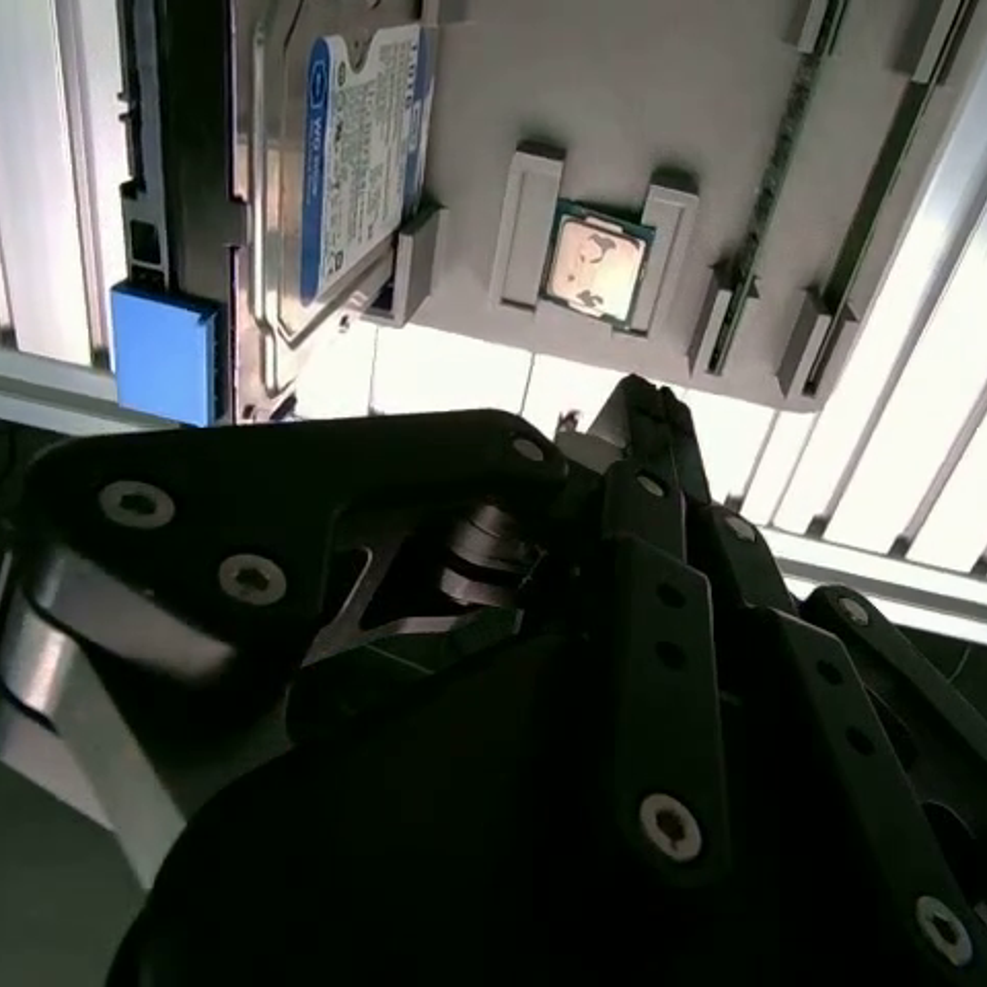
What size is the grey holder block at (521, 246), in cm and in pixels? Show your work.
True span ~ 5.6 cm
Opposite edges: (511, 306), (540, 146)
Span in pixels = sqrt((540 - 511)**2 + (306 - 146)**2) = 163 px
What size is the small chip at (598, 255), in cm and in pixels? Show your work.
True span ~ 3.5 cm
Opposite edges: (584, 314), (607, 220)
Span in pixels = sqrt((607 - 584)**2 + (314 - 220)**2) = 97 px
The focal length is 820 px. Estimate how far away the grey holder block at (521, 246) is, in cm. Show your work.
Distance from the camera = focal length * true span / span in pixels = 820 * 5.6 / 163 = 28.2 cm
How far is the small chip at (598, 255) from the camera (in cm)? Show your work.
Distance from the camera = focal length * true span / span in pixels = 820 * 3.5 / 97 = 29.6 cm
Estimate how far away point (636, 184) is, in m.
0.283
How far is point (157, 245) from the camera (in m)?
0.154
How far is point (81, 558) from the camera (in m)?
0.067
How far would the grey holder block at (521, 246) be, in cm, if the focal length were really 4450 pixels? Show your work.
Distance from the camera = focal length * true span / span in pixels = 4450 * 5.6 / 163 = 152.9 cm
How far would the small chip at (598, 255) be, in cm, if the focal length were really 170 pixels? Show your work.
Distance from the camera = focal length * true span / span in pixels = 170 * 3.5 / 97 = 6.1 cm
